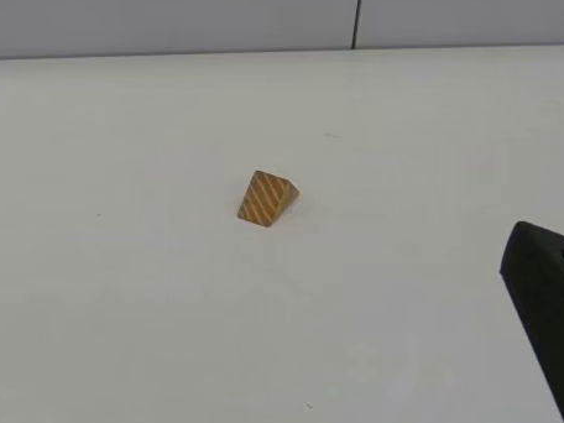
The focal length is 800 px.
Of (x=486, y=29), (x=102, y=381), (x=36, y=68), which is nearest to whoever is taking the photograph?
(x=102, y=381)

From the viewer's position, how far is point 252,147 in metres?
0.621

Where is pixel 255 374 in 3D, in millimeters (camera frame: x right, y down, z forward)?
(-15, 89, 432)

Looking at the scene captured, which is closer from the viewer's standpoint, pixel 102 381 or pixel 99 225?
pixel 102 381

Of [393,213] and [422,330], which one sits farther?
[393,213]

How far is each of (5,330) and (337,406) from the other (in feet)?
0.630

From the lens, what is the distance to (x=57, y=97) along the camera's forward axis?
666mm

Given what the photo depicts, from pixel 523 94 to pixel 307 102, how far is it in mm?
182

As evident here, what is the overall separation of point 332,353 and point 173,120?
0.273 metres

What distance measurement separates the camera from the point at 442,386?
437 millimetres

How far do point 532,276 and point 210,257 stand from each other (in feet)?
1.302

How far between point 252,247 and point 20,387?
0.179 metres

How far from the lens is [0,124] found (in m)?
0.627

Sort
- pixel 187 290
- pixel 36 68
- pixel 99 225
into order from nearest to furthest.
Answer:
pixel 187 290 < pixel 99 225 < pixel 36 68

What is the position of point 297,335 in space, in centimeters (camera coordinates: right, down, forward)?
(0.8, 7.1, 45.9)

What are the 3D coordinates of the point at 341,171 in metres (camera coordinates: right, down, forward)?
(0.041, -0.028, 0.602)

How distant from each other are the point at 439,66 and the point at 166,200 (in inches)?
12.37

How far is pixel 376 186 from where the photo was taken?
590 mm

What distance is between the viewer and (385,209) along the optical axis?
56.5cm

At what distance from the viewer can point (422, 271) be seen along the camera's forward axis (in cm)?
51.5

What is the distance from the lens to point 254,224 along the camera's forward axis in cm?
54.1

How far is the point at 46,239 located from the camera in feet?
1.678

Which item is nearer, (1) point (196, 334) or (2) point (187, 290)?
(1) point (196, 334)
